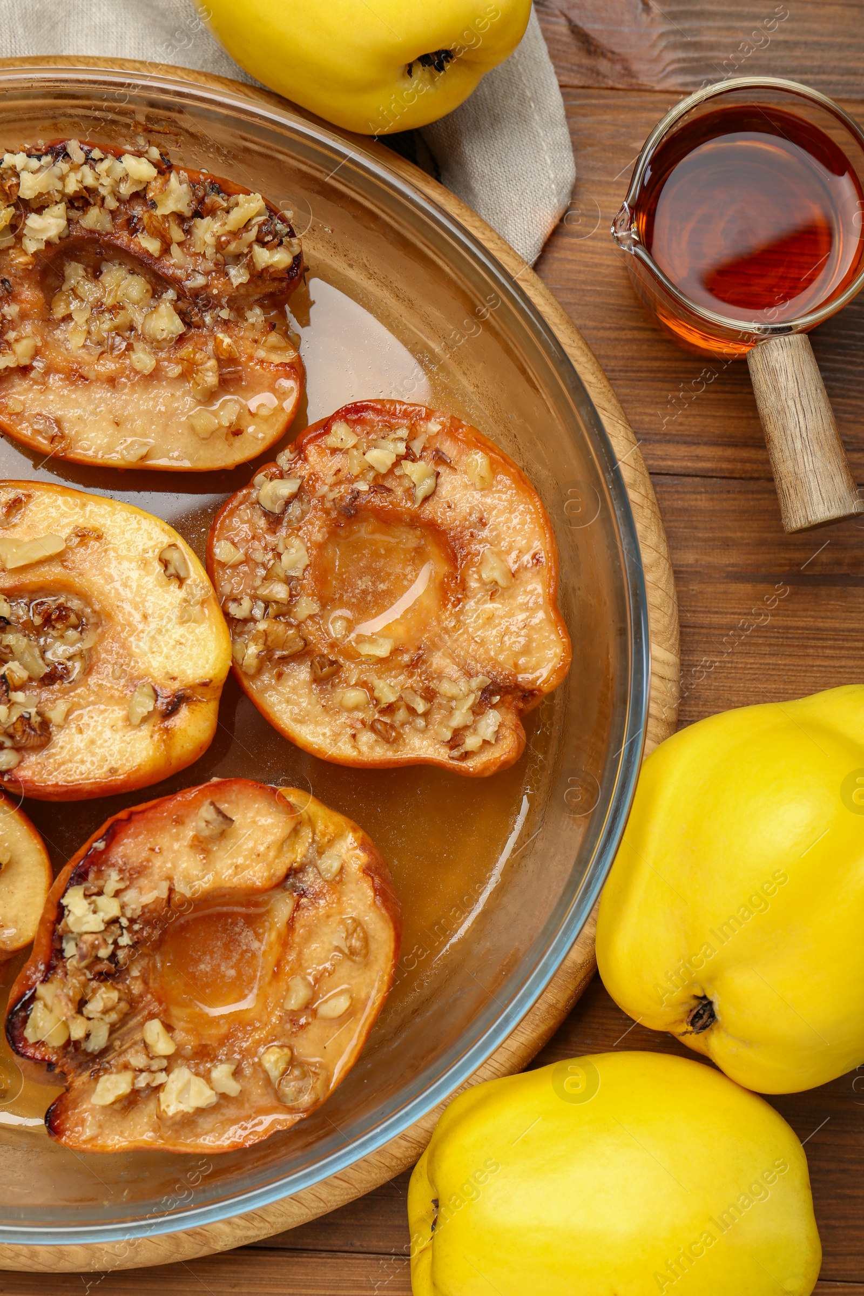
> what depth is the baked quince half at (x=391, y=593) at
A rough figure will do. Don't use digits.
thirty-one centimetres
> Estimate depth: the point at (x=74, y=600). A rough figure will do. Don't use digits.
twenty-nine centimetres
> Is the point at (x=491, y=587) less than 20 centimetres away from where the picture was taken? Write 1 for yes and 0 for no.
0
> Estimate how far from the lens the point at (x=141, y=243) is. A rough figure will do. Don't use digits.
twenty-nine centimetres
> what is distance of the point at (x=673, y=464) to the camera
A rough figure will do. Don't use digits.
thirty-two centimetres
